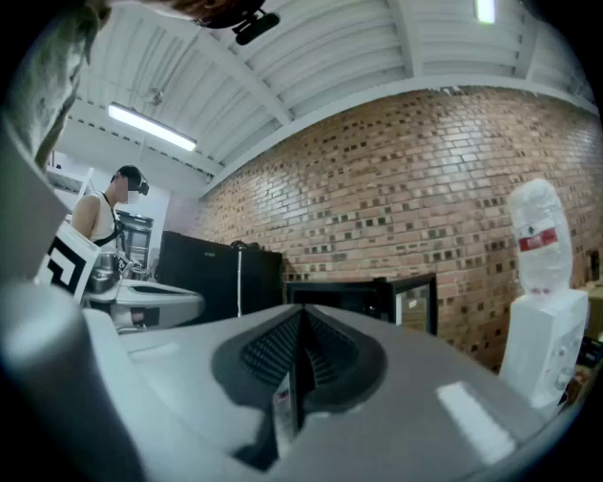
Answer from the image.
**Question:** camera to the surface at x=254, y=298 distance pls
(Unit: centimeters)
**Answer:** Maybe 80.2 centimeters.

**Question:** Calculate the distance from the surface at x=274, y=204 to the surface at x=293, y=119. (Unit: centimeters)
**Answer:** approx 111.7 centimeters

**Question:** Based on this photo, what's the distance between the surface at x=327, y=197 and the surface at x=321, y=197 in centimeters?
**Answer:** My estimate is 5.1 centimeters.

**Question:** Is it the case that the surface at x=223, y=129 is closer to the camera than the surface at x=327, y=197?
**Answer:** no

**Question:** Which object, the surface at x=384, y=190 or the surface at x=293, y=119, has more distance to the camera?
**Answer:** The surface at x=293, y=119 is more distant.

